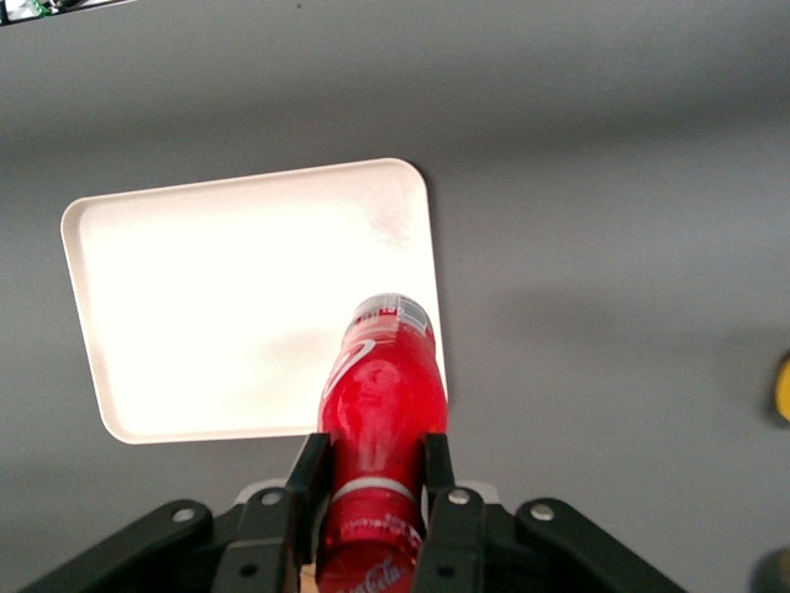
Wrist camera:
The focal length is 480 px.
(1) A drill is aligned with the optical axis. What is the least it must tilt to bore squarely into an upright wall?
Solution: Around 80 degrees
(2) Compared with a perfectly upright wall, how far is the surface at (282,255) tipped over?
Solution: Around 90 degrees
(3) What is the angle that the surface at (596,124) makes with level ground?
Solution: Around 0 degrees
